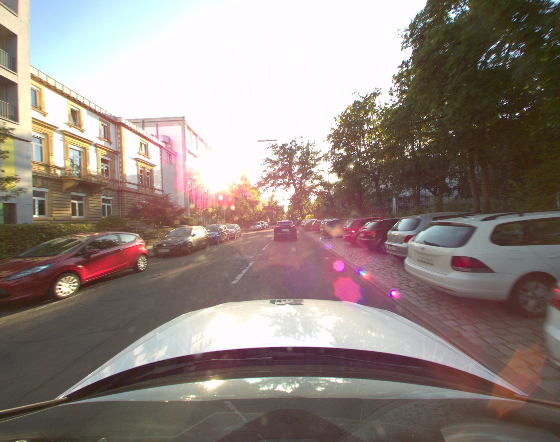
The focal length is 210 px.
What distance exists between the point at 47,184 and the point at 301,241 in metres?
18.7

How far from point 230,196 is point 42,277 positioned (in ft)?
121

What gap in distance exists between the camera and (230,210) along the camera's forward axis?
42.0 m

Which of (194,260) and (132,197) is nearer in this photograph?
(194,260)

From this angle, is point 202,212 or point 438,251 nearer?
point 438,251

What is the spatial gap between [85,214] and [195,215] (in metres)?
16.9

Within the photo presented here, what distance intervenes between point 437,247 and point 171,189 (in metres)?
33.4

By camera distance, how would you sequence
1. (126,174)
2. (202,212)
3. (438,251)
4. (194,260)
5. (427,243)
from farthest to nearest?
(202,212) → (126,174) → (194,260) → (427,243) → (438,251)

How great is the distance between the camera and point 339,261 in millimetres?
7913

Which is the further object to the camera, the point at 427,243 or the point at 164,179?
the point at 164,179

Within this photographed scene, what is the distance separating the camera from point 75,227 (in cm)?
1106

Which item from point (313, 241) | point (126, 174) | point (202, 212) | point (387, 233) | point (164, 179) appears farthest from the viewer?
point (202, 212)

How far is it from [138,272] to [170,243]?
3535 mm

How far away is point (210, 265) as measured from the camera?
7085mm

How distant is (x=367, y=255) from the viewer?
27.4ft

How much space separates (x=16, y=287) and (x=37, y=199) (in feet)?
52.6

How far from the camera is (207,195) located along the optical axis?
40.8m

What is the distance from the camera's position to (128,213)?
18.8 meters

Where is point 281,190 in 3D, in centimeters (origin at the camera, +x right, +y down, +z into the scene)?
(-48, -675, 4840)

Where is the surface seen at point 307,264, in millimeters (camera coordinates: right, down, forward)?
(806, 1511, 7219)

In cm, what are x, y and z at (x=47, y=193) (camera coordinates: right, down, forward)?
(-1709, -190, 1517)

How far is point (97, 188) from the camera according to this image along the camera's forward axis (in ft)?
60.0

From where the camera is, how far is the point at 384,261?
278 inches
